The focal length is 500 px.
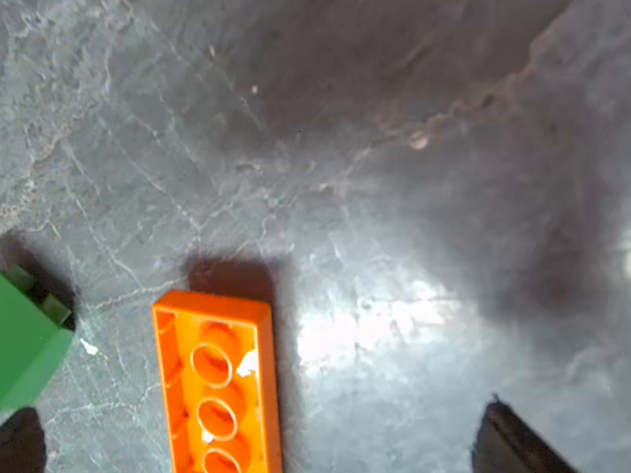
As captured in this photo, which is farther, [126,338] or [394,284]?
[126,338]

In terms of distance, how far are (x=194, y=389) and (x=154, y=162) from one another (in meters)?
0.063

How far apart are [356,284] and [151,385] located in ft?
0.268

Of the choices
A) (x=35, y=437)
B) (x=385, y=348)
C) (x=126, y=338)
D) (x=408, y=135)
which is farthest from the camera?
(x=126, y=338)

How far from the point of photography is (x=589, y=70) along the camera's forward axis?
101 millimetres

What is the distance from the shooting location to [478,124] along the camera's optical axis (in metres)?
0.110

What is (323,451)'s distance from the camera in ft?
0.514

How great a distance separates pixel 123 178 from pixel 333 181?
6.3 centimetres

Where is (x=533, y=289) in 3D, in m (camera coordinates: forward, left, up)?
(0.121, -0.047, -0.010)

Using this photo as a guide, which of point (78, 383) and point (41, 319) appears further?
point (78, 383)

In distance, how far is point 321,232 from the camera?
13.0 centimetres

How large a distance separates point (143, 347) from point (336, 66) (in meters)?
0.106

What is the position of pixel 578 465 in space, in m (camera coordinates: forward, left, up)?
(0.134, -0.059, -0.047)

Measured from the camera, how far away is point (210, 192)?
136 mm

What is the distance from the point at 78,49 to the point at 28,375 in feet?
0.316

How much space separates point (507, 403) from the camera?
13.3cm

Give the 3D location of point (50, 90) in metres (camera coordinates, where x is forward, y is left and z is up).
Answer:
(0.138, 0.079, 0.041)

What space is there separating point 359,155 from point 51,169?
0.320 feet

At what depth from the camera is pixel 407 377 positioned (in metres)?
0.139

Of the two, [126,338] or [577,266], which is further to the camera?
[126,338]

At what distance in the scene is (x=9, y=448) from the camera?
83 mm

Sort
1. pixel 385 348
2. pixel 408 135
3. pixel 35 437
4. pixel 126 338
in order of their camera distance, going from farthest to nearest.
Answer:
pixel 126 338
pixel 385 348
pixel 408 135
pixel 35 437

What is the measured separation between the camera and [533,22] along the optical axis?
0.328 feet
